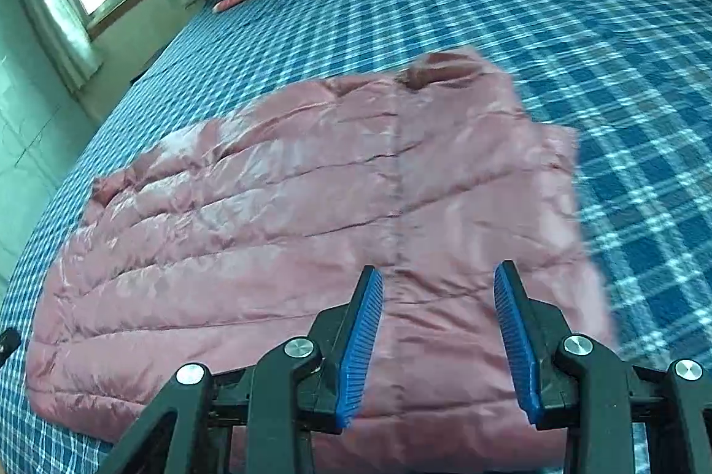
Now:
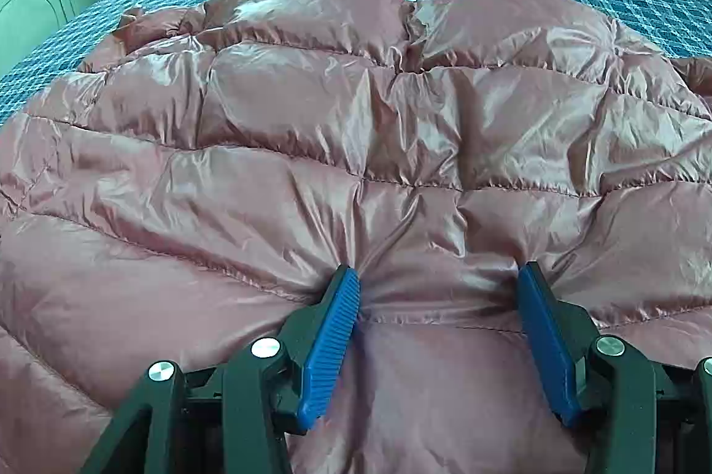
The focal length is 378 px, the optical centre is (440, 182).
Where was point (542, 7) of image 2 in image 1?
[269, 101]
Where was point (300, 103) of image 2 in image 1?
[168, 209]
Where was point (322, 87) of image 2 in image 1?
[175, 198]
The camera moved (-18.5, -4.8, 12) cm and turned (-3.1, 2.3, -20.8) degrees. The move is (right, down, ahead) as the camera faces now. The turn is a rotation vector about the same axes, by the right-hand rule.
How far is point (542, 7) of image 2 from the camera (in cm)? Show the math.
In image 1: (269, 101)
Lens distortion: too large to triangulate
Depth by eye: about 18.6 cm
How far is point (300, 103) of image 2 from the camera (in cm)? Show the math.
In image 1: (168, 209)
Lens distortion: too large to triangulate
Depth by eye: about 13.8 cm
